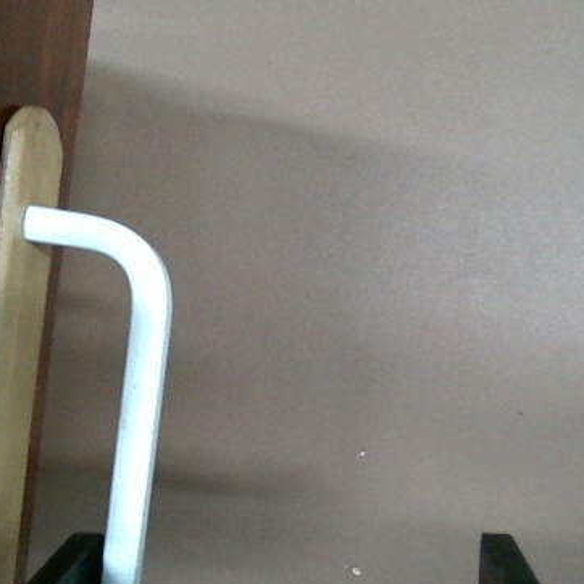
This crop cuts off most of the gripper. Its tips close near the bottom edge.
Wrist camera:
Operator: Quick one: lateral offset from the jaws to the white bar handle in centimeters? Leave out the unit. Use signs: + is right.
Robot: -4.9
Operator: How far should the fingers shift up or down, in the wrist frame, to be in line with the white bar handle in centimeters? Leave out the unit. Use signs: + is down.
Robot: -8.6
